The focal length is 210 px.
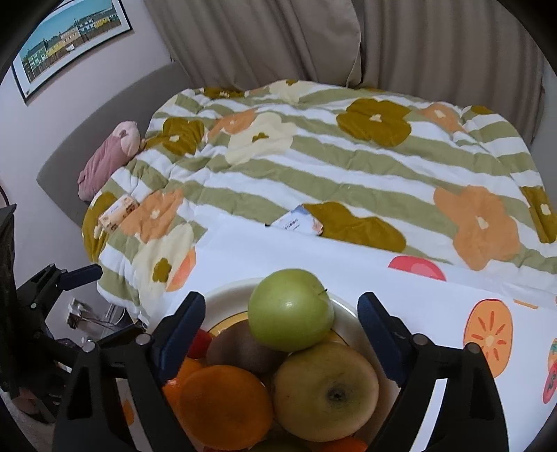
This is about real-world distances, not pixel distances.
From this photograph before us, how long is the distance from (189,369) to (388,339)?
0.441 feet

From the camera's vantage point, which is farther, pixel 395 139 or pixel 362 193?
pixel 395 139

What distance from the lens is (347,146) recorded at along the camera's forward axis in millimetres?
563

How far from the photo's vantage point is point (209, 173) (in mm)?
661

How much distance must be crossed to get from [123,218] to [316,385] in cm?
74.5

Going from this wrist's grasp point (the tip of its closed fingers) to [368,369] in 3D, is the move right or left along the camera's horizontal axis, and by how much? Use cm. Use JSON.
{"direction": "right", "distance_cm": 5.3}

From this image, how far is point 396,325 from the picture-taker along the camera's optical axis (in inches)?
3.12

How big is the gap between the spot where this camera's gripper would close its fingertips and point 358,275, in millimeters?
96

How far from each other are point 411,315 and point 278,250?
151 mm

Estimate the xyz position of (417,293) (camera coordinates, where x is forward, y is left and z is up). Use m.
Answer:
(0.163, -0.128, -0.051)

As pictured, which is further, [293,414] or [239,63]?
[239,63]

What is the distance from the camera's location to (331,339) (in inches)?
5.75

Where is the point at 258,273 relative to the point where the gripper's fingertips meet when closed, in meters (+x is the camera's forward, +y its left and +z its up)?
(0.086, 0.021, 0.001)

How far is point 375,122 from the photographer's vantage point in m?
0.567

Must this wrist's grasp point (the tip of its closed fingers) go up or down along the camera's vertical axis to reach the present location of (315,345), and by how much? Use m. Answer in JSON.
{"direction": "down", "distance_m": 0.030}

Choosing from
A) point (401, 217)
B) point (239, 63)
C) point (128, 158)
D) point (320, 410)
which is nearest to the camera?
point (320, 410)

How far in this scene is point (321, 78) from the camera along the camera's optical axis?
79.9 centimetres

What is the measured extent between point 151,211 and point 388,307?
0.705 metres

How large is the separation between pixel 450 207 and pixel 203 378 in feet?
1.786

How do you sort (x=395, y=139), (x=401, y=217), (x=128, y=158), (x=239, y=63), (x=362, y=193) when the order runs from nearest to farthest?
(x=401, y=217) < (x=362, y=193) < (x=395, y=139) < (x=128, y=158) < (x=239, y=63)

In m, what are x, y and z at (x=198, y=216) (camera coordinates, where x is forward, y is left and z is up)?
(0.573, 0.227, 0.061)

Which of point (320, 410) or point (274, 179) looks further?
point (274, 179)

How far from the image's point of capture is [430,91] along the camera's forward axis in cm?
64.7

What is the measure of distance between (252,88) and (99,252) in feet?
3.902

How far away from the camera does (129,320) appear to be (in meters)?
1.016

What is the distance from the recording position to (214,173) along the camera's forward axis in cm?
65.8

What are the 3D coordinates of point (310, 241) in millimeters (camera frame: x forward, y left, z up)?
(231, -35, -4)
